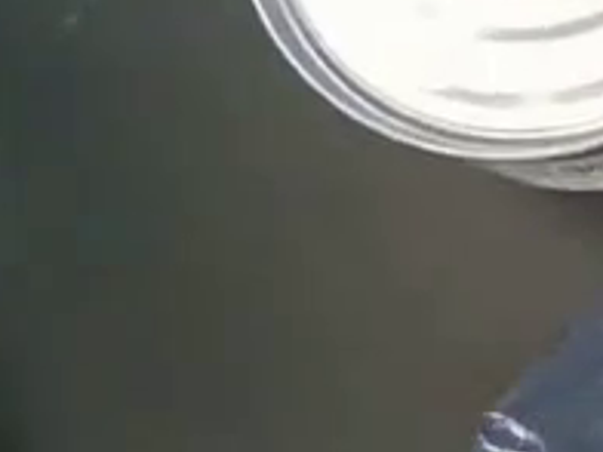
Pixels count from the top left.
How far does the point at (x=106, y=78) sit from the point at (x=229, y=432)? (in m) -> 0.070 m
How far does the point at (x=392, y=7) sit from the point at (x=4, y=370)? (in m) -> 0.113 m
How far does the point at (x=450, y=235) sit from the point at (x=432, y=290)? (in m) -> 0.009 m
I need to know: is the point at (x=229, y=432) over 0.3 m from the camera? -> No
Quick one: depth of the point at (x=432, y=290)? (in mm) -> 153 mm
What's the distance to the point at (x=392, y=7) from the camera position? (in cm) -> 12.1 cm
